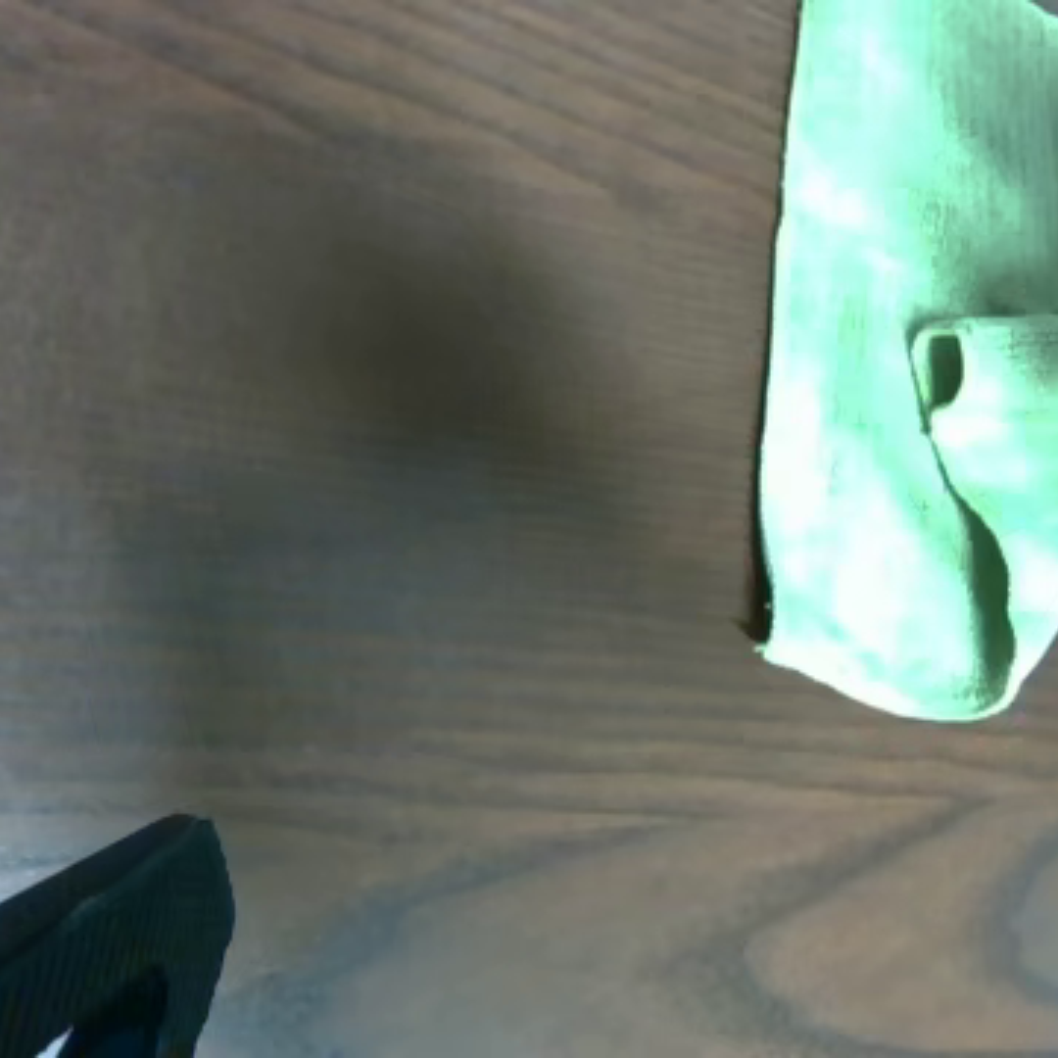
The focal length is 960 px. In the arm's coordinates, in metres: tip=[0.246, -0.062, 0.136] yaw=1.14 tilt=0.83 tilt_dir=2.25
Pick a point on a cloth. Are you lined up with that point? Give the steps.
Cloth: at (1018, 163)
Where the gripper would land if lowered straight down: (373, 823)
Error right in the image ≈ 0.222 m
Error up in the image ≈ 0.247 m
Image right, in the arm's axes = (cos(yaw), sin(yaw)) = (cos(1.14), sin(1.14)) = (0.418, 0.909)
Image up, in the arm's axes = (-sin(yaw), cos(yaw)) = (-0.909, 0.418)
Move = error right × image right + error up × image up = 0.222 × (0.418, 0.909) + 0.247 × (-0.909, 0.418) = (-0.132, 0.305) m
Target = tip + move = (0.246, -0.062) + (-0.132, 0.305) = (0.114, 0.243) m
Length of the move = √((-0.132)² + 0.305²) = 0.332 m
Lined up (within 0.02 m)? 0.332 ≥ 0.02, so no
